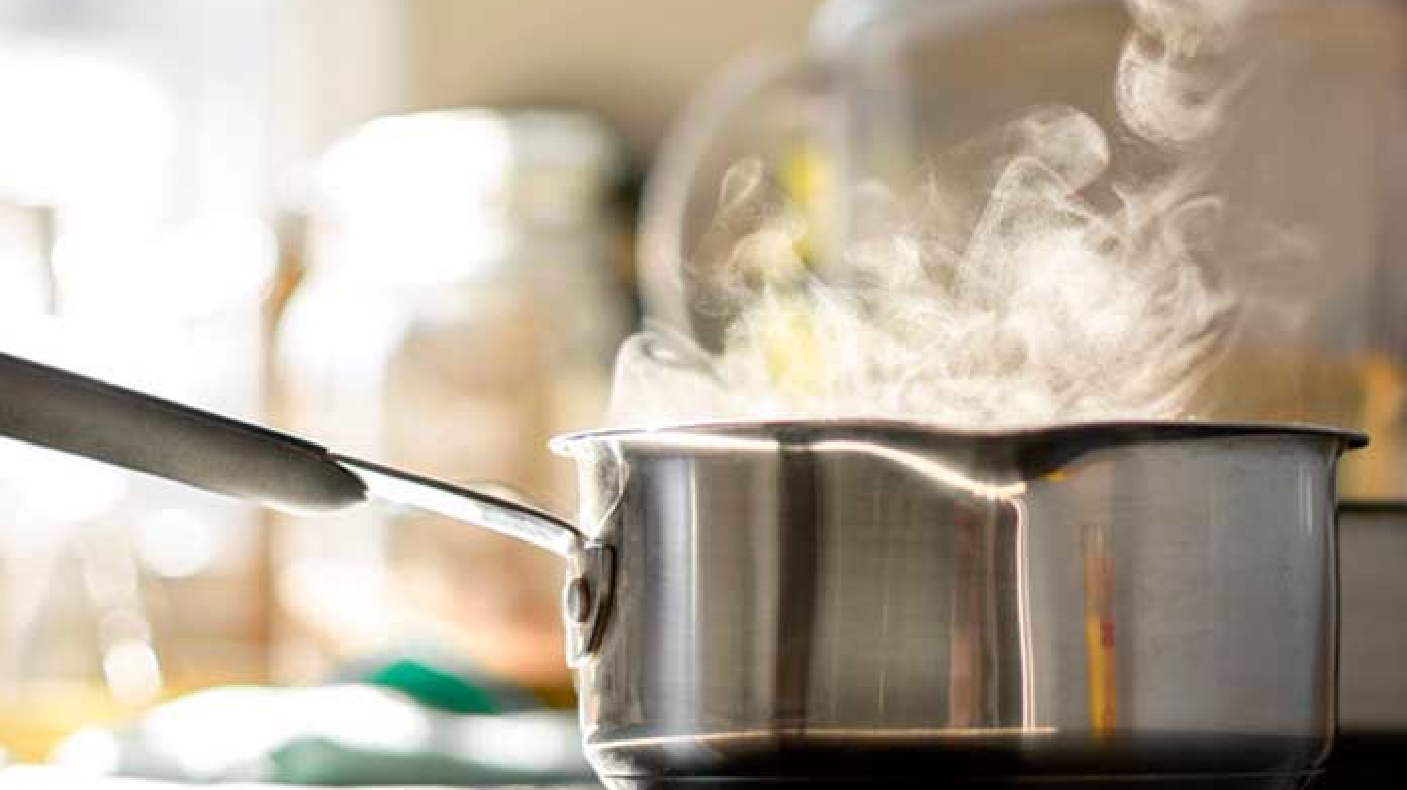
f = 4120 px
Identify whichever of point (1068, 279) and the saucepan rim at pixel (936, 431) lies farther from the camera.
Point (1068, 279).
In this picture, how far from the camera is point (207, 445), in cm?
90.8 centimetres.
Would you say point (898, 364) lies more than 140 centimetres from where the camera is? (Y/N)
N.
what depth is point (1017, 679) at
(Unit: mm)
872 millimetres.
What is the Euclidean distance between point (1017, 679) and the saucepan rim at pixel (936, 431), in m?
0.055 metres.
